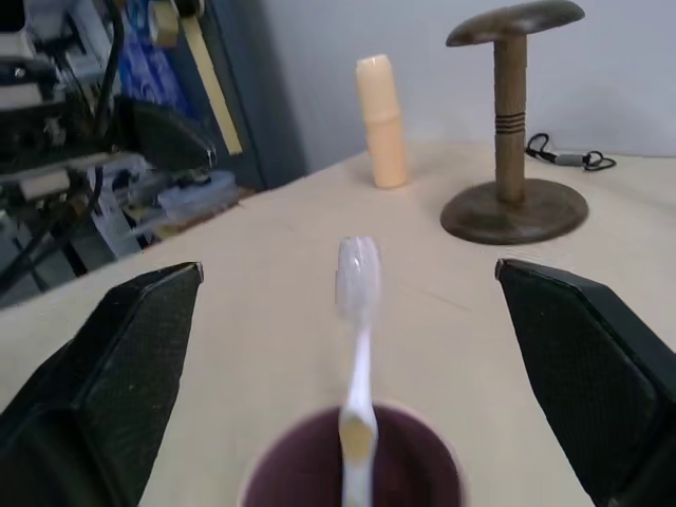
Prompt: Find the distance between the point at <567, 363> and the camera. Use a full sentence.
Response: Along the camera's viewing axis, the point at <567, 363> is 7.4 cm out.

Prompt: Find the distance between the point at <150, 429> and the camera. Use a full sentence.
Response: Along the camera's viewing axis, the point at <150, 429> is 7.2 cm out.

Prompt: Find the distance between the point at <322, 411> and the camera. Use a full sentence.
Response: Along the camera's viewing axis, the point at <322, 411> is 17.7 cm out.

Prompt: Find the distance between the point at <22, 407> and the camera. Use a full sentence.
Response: Along the camera's viewing axis, the point at <22, 407> is 5.6 cm out.

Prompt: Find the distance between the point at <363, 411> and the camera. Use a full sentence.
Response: Along the camera's viewing axis, the point at <363, 411> is 16.4 cm out.

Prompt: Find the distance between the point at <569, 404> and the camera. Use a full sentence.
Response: Along the camera's viewing axis, the point at <569, 404> is 7.3 cm out.

